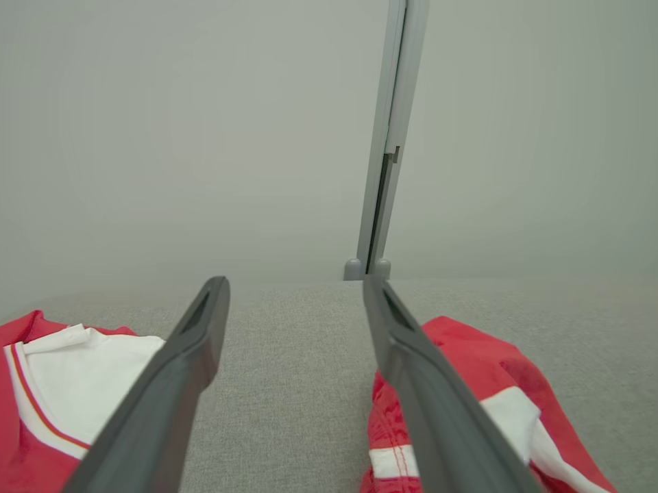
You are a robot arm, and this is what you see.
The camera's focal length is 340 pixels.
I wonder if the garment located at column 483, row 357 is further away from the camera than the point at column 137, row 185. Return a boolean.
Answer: False
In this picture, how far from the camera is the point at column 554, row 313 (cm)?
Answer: 43.7
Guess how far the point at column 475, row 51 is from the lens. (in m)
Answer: 0.662
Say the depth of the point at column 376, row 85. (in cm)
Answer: 66.3
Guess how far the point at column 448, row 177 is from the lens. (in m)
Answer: 0.769
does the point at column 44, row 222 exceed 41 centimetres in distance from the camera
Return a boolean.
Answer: True
